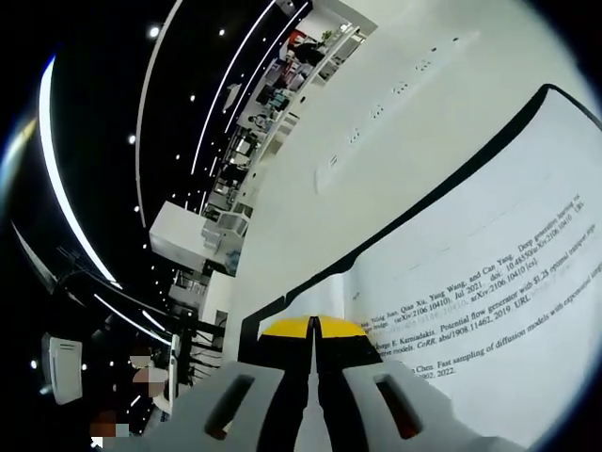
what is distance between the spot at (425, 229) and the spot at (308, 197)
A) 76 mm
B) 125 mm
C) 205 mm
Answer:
C
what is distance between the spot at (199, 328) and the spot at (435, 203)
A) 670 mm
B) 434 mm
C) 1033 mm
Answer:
A
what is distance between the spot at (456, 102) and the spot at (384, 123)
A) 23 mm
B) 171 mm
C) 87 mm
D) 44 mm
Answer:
C
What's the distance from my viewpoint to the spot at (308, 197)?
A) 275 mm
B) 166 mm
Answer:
A
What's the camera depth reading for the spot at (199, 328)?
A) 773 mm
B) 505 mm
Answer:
B
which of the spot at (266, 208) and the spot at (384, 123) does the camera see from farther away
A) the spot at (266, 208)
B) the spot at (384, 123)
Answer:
A
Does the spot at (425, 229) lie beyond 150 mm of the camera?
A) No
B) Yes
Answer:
A
